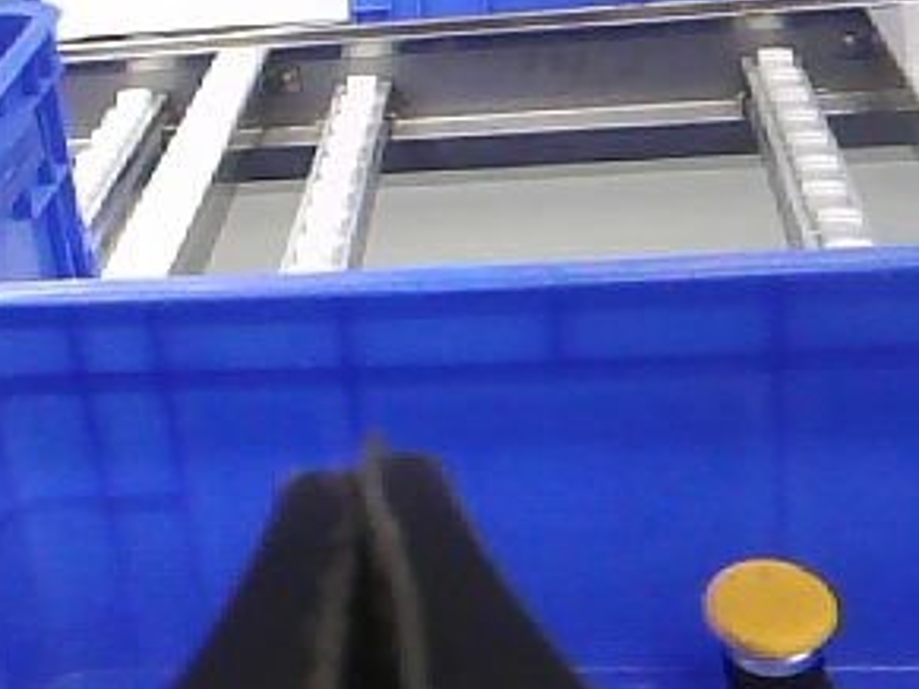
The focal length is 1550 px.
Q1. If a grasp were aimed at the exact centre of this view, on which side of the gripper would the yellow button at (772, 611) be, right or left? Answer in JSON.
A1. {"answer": "right"}

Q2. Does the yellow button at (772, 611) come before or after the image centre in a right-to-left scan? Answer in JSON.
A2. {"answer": "before"}

